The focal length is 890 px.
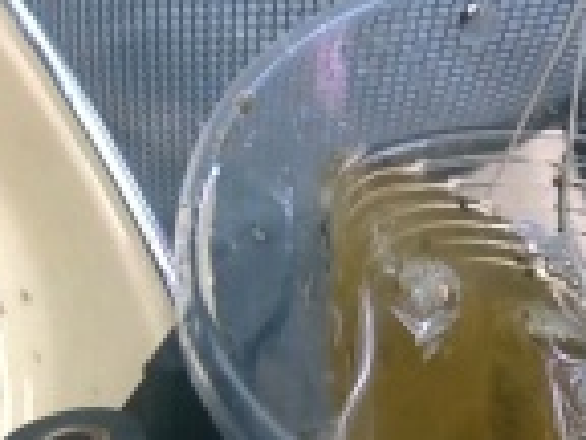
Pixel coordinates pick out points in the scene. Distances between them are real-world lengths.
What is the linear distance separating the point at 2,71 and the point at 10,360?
0.145 ft

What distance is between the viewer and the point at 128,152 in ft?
0.909

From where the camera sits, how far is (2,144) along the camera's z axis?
149 mm

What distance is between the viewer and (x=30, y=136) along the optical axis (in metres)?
0.147

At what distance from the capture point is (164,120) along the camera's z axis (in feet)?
0.869

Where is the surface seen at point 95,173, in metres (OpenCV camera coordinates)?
(-0.029, -0.007, 0.144)

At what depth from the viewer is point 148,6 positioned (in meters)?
0.241

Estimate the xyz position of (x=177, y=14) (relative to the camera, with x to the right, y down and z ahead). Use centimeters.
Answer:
(-2.8, -5.3, 23.9)

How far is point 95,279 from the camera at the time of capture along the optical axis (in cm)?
14.3

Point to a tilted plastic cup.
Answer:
(575, 323)

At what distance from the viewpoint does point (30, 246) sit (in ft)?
0.491

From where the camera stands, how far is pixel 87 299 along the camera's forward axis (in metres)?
0.144
